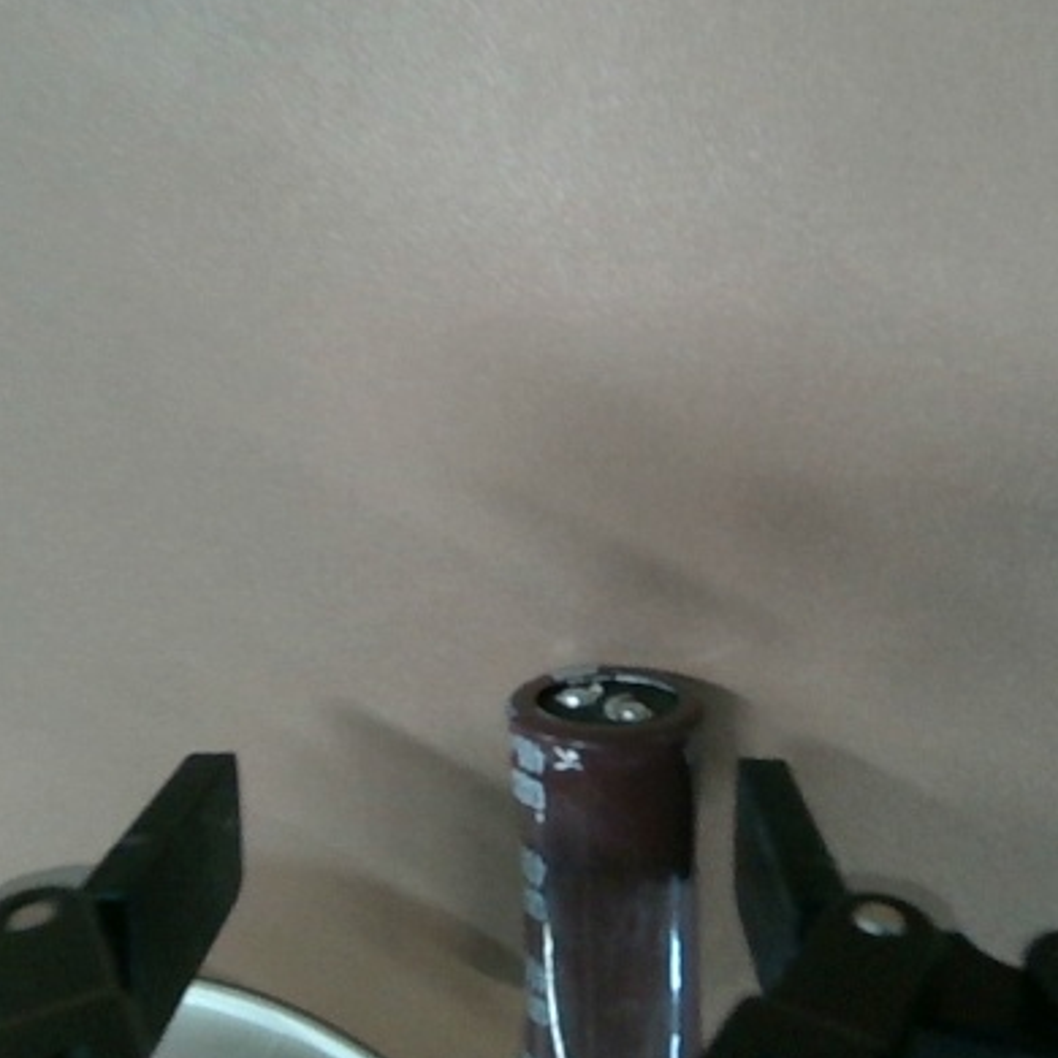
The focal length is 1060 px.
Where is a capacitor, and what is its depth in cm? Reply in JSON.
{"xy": [606, 858], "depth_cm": 14.7}
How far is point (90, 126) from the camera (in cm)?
17.7
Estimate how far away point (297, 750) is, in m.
0.183
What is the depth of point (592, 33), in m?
0.159
